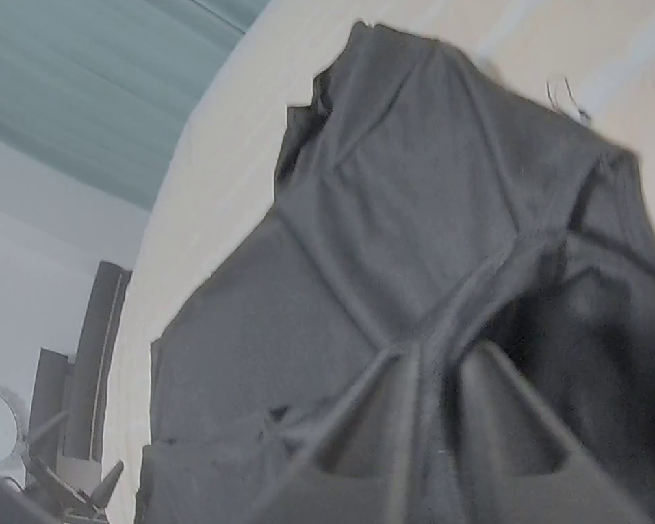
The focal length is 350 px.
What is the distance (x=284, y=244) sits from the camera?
267 millimetres

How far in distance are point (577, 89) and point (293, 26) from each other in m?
0.573

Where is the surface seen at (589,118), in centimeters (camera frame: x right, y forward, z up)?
(9.7, 10.1, 5.0)

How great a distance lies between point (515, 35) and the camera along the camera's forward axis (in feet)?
0.448

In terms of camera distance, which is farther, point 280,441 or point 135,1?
point 135,1

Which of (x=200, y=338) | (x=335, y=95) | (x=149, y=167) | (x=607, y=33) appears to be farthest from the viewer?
(x=149, y=167)

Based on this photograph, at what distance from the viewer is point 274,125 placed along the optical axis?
401mm

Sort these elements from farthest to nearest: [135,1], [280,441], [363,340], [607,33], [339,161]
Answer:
1. [135,1]
2. [339,161]
3. [280,441]
4. [363,340]
5. [607,33]

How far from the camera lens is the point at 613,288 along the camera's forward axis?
0.261ft

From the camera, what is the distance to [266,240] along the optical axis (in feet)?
0.960

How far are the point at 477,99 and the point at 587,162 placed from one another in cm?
6.2

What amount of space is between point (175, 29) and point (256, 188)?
5.089ft

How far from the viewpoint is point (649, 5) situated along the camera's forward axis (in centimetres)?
7.7

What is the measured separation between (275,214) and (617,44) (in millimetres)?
254

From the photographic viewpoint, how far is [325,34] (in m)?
0.372

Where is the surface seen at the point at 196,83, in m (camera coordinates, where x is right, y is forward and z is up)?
(-0.712, 1.676, 0.852)

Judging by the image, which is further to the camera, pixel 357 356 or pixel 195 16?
pixel 195 16

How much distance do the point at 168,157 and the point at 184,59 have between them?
73.4cm

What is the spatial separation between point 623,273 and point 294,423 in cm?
17.1

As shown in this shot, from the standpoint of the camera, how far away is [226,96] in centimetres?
83.1

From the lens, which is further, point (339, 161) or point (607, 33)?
point (339, 161)

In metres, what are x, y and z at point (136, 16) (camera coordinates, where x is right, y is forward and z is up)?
(-0.962, 1.355, 1.024)

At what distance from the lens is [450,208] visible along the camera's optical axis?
0.481 ft
